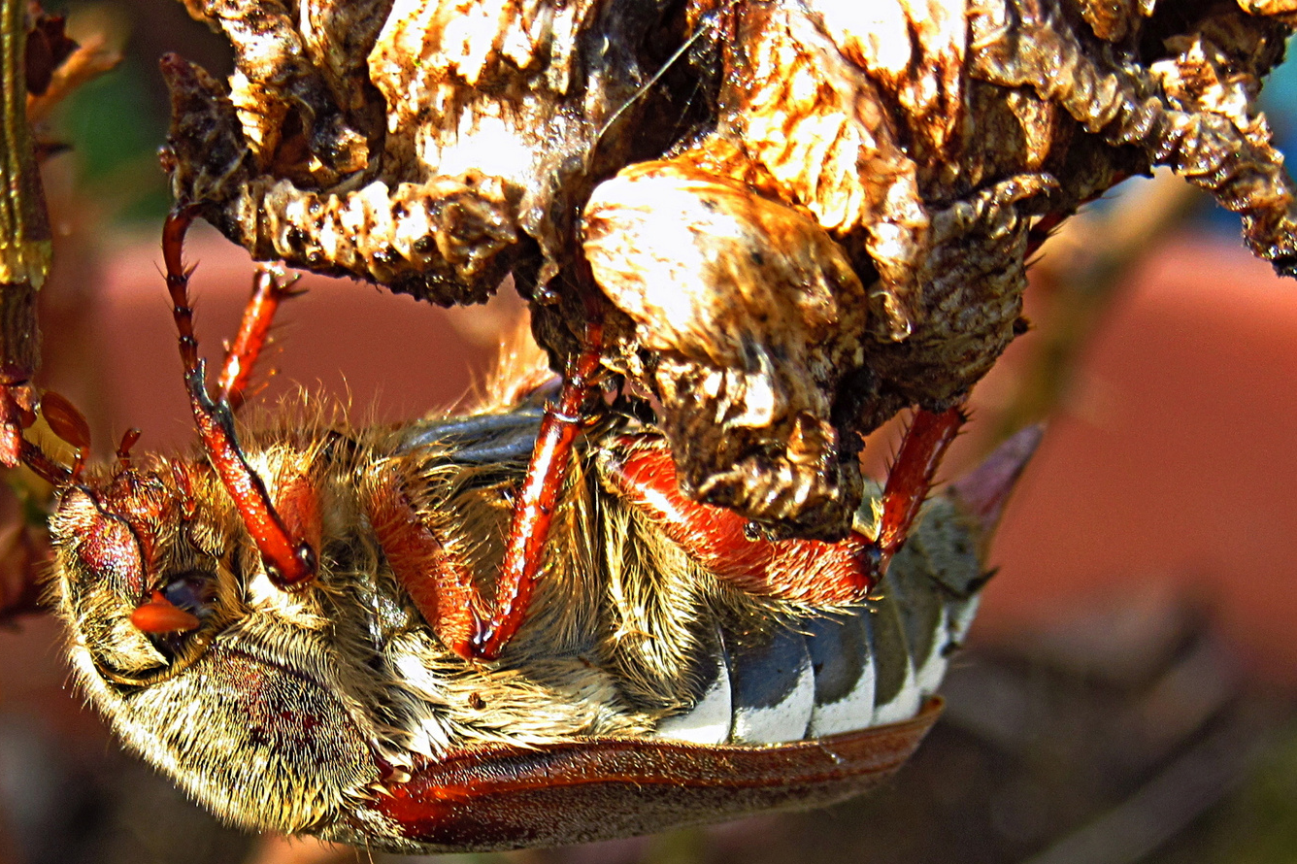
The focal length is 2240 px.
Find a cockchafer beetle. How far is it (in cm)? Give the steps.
Position in the image: (527, 688)
Edge pixels: (57, 587), (951, 649)
Span in the image = sqrt((951 - 57)^2 + (649 - 587)^2) = 896 px
True span: about 2.6 cm
Distance from the camera = focal length * true span / span in the image = 2240 * 2.6 / 896 = 6.5 cm
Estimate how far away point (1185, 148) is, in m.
0.051
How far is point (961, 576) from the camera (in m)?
0.067
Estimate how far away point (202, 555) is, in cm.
6.5
